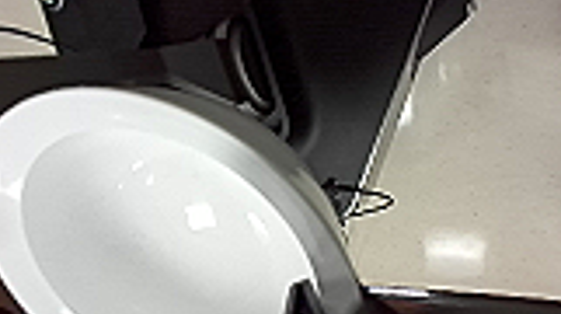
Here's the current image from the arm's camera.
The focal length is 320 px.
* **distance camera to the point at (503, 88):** 24.2 in
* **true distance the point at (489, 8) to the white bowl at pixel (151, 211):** 26.7 in
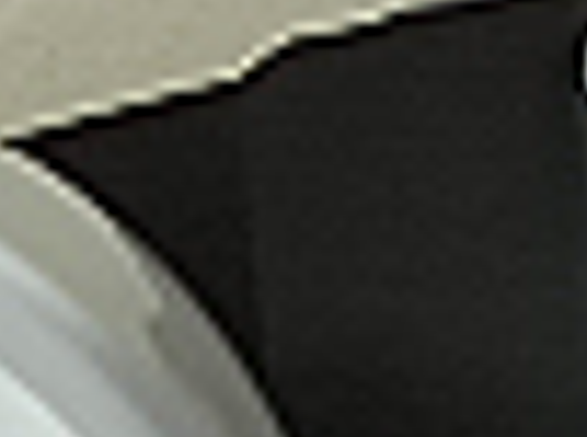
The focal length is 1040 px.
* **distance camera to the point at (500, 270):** 17.2 in
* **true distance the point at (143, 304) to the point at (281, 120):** 12.9 in
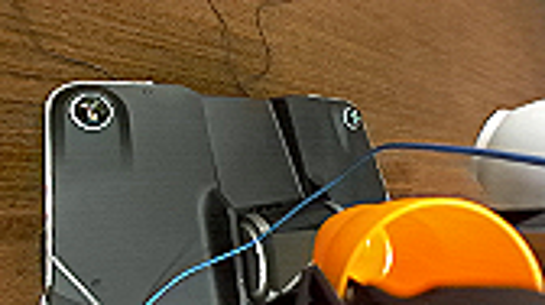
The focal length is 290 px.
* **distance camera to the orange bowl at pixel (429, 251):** 6.9 in
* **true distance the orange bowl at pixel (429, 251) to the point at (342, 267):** 2.6 in
